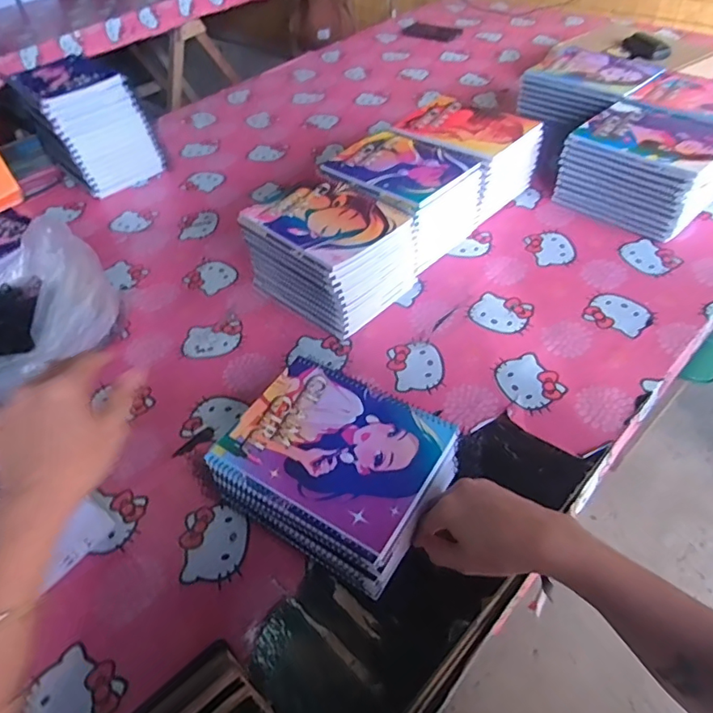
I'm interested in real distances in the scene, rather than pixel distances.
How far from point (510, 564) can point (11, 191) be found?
1161 millimetres

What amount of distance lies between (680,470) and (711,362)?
0.34m

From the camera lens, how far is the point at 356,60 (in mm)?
1479

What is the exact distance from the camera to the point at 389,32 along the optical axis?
160.7 cm

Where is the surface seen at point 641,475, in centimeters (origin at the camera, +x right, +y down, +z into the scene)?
(82.2, 34.4, 153.9)

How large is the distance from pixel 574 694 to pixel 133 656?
1122 mm

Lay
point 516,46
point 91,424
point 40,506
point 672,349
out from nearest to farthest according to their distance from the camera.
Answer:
point 40,506
point 91,424
point 672,349
point 516,46

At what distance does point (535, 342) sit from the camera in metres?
0.71

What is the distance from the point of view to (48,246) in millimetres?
706

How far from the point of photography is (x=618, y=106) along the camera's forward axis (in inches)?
35.70

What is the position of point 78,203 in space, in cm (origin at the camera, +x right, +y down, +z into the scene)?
(-55.0, -30.2, 105.3)

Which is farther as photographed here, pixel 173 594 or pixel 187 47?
pixel 187 47

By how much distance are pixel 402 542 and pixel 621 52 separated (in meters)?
1.22

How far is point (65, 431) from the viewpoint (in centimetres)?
35.7

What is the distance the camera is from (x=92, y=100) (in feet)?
3.23

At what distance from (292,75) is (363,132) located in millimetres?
401

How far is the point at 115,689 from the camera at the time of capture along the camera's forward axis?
18.43 inches

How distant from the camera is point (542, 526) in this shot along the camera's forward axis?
0.42 m

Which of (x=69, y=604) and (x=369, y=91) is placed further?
(x=369, y=91)

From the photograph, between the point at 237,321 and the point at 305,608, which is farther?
the point at 237,321

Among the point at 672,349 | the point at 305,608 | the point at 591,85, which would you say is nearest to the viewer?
the point at 305,608

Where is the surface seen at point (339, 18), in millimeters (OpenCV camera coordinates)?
(-72, -1457, 2303)

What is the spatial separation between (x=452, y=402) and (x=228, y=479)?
0.28 meters
